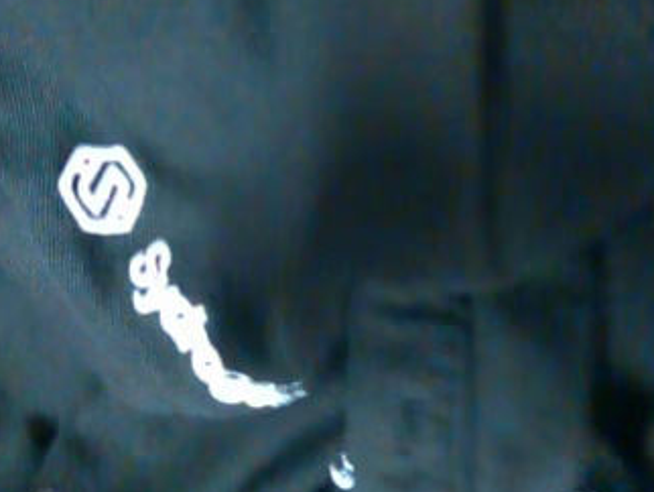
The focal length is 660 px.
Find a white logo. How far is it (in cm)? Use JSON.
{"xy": [100, 181], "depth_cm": 16.3}
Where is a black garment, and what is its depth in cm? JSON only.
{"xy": [555, 206], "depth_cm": 16.3}
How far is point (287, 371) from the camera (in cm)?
17.3
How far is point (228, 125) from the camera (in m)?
0.163
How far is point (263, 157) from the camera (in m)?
0.165
